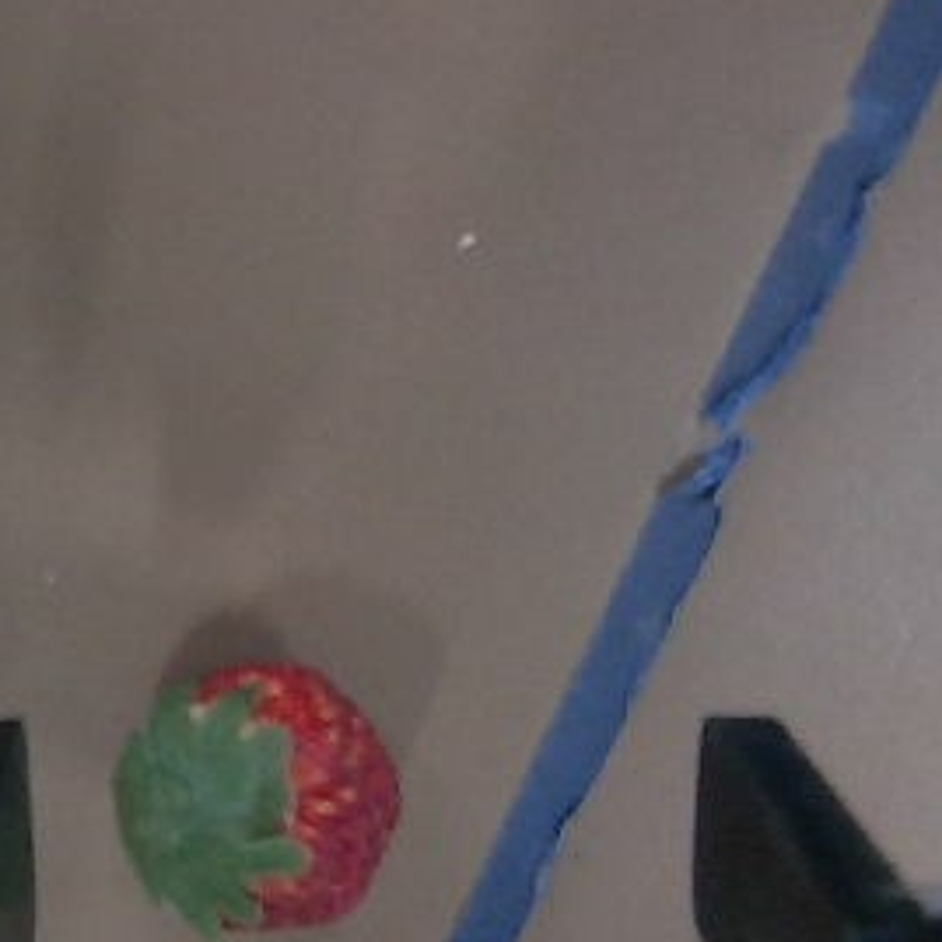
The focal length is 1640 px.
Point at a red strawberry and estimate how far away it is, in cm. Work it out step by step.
Pixel: (260, 796)
Edges: (121, 809), (396, 784)
Apparent span = √((396 - 121)² + (809 - 784)²) = 276 px
Actual span ≈ 3.3 cm
Distance from the camera = focal length · actual span / apparent span = 1640 · 3.3 / 276 = 19.6 cm
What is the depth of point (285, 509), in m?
0.199
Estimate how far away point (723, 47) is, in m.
0.182
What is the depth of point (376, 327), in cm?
19.1
